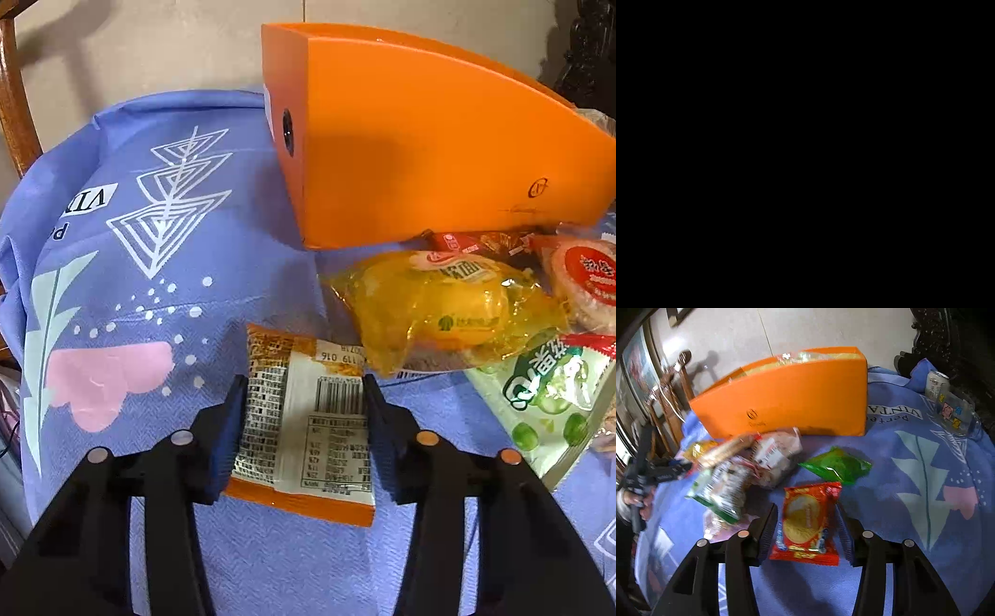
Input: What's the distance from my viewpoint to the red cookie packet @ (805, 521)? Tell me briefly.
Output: I'd say 0.122 m.
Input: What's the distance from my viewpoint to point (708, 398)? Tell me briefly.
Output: I'd say 0.194 m.
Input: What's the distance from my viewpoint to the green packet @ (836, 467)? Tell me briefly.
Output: I'd say 0.141 m.
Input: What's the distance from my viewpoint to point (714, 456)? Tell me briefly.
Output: I'd say 0.141 m.
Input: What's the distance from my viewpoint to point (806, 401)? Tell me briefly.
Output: I'd say 0.178 m.
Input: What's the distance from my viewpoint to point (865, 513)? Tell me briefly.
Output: I'd say 0.132 m.
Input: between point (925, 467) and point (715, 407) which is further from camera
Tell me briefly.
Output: Point (715, 407), I'd say.
